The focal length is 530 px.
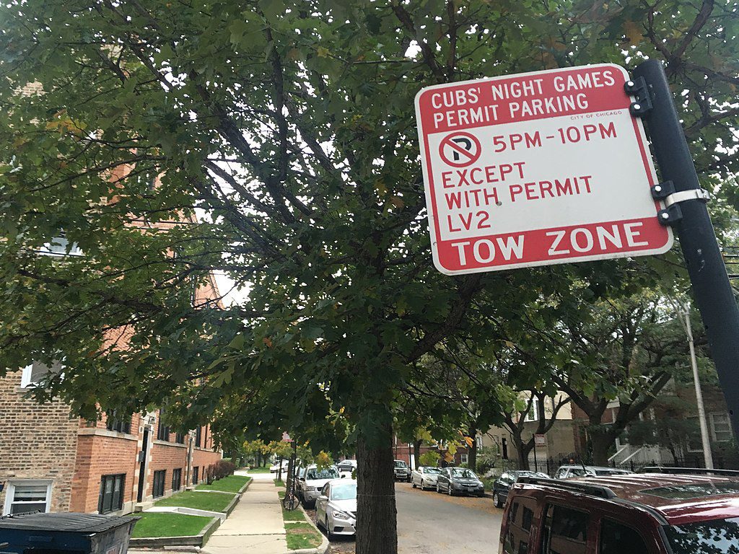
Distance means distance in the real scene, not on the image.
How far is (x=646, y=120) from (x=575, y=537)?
122 inches

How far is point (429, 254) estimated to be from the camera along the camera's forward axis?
571 centimetres

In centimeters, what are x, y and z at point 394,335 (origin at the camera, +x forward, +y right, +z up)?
(462, 22, -51)

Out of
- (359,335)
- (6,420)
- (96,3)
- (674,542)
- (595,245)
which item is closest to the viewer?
(595,245)

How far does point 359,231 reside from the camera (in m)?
4.91

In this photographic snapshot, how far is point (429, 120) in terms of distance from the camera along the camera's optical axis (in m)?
1.88

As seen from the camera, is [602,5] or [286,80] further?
[286,80]

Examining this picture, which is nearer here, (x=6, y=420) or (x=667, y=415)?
(x=6, y=420)

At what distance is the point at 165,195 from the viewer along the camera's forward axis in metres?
6.23

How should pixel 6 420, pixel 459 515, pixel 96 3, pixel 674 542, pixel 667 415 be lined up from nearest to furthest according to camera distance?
pixel 674 542 < pixel 96 3 < pixel 6 420 < pixel 459 515 < pixel 667 415

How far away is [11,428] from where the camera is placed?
12523 mm

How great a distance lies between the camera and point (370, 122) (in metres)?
4.83

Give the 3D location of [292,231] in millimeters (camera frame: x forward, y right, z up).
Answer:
(5668, -820, 489)

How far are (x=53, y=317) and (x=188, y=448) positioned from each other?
955 inches

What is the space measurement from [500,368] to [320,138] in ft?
14.8

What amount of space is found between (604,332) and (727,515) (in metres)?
17.1

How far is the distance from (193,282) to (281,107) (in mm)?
3674

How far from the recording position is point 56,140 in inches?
198

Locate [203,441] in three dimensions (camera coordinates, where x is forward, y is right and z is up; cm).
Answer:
(3616, -1127, -1117)

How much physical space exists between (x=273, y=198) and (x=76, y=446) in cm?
1018

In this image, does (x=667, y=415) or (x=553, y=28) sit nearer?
(x=553, y=28)

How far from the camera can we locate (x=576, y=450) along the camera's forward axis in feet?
111

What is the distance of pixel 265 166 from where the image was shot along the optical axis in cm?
529
